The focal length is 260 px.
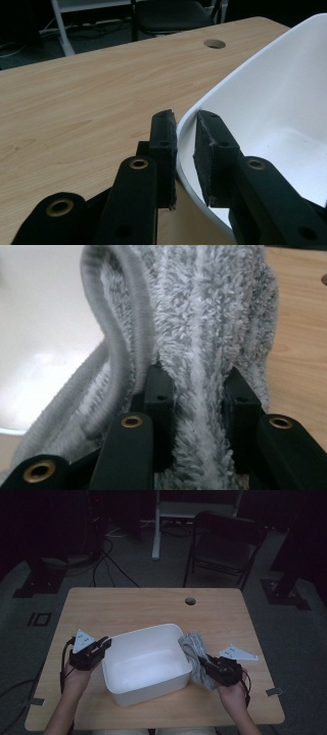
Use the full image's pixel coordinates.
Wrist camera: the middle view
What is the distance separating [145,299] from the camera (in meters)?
0.11

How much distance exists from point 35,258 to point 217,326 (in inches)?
9.65

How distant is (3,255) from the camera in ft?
0.87

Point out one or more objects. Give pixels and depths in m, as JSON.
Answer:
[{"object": "grey towel", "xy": [211, 319], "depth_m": 0.094}]

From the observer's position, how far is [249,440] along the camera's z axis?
78 mm

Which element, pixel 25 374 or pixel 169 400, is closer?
pixel 169 400

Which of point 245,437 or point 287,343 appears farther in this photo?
point 287,343

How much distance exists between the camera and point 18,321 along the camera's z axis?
32.1 centimetres

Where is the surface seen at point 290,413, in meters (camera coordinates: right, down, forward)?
(0.118, 0.043, 0.235)

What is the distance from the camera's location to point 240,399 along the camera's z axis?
0.08m

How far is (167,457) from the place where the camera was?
0.267 feet

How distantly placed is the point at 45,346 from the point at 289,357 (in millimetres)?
305

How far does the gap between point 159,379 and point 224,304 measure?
0.04 metres

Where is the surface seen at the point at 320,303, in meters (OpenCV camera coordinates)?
(0.207, -0.084, 0.337)

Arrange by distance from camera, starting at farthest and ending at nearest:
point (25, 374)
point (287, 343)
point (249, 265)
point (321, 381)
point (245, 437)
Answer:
point (25, 374) → point (287, 343) → point (321, 381) → point (249, 265) → point (245, 437)

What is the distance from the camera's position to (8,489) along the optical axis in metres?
0.05

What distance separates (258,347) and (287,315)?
247mm

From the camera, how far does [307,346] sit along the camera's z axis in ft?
0.95
